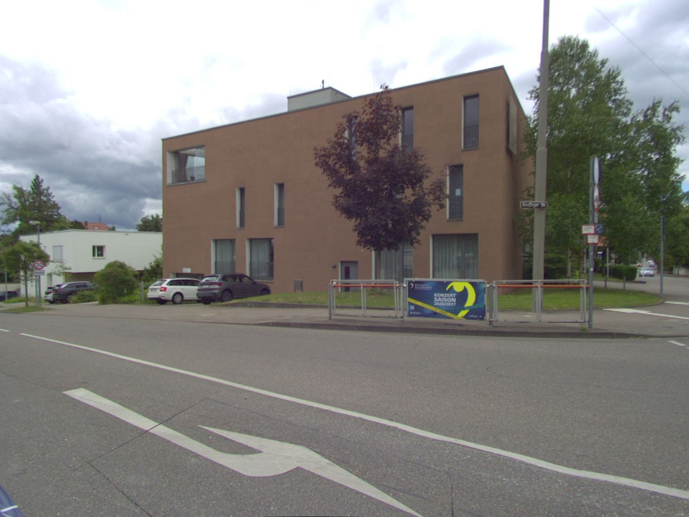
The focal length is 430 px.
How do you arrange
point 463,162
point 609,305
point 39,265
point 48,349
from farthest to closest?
point 39,265
point 463,162
point 609,305
point 48,349

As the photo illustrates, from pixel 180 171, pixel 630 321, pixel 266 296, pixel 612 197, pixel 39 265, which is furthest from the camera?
pixel 180 171

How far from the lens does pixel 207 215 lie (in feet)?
93.4

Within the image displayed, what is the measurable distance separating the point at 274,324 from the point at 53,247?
50.5 metres

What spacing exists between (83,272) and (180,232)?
2453cm

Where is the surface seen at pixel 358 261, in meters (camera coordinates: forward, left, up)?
(23.12, -0.69, -0.17)

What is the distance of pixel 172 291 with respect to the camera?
2311cm

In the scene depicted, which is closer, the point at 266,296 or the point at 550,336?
the point at 550,336

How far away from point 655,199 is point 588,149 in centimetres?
359

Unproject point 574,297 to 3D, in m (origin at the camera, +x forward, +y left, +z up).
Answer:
(15.86, -8.12, -1.37)

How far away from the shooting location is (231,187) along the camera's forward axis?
27.3 metres

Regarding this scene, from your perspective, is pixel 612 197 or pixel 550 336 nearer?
pixel 550 336

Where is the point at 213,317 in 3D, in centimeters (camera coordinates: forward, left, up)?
(1549, 481, -211)

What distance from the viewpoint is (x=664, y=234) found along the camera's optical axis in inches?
758

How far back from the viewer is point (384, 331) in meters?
10.4

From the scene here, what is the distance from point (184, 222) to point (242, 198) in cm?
506

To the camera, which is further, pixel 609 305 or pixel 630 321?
pixel 609 305

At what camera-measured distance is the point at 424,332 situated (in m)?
10.1

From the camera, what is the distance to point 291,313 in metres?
14.8

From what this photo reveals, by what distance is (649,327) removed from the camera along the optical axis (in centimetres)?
1009

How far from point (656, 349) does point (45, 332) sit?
15359mm

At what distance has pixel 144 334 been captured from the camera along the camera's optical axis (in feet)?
36.4

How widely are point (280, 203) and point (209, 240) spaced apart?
5.97 metres
